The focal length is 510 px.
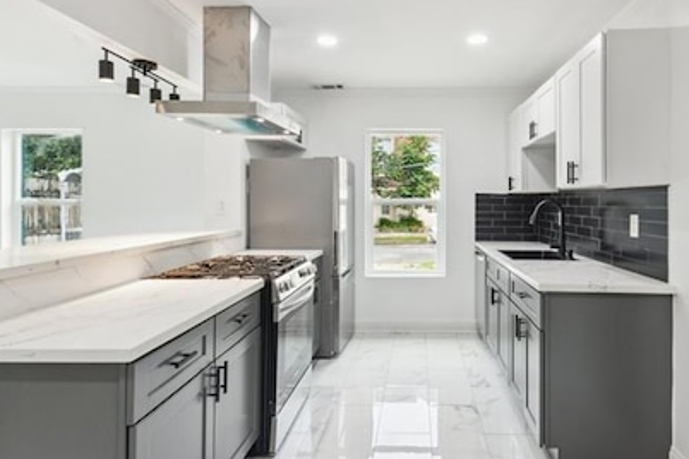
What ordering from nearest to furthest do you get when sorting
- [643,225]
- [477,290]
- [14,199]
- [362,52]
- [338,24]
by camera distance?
[643,225], [338,24], [362,52], [477,290], [14,199]

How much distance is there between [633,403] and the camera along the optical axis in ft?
7.73

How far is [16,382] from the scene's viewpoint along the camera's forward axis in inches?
66.3

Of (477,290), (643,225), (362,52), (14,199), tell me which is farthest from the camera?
(14,199)

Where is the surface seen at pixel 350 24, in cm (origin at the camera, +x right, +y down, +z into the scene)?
(5, -135, 325)

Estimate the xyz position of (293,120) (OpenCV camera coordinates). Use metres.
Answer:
(-0.36, -0.84, 3.89)

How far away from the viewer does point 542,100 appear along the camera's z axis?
11.5ft

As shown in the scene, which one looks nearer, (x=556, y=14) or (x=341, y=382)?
(x=556, y=14)

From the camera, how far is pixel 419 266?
5263mm

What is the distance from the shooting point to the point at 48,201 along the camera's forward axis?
5769mm

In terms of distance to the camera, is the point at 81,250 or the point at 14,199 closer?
the point at 81,250

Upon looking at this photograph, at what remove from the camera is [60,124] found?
5565 mm

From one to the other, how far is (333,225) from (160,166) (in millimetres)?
2019

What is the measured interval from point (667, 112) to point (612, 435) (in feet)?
5.31

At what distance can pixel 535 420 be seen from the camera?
8.69ft

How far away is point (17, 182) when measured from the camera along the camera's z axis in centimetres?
582

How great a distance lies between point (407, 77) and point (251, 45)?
1911mm

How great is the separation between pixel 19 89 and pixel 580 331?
19.0 ft

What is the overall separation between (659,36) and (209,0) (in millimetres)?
2480

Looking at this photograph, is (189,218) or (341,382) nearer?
(341,382)

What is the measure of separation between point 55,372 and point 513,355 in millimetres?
2481

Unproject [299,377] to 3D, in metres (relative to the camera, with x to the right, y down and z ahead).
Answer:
(-0.26, 0.92, 3.33)

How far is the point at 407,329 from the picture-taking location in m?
5.23
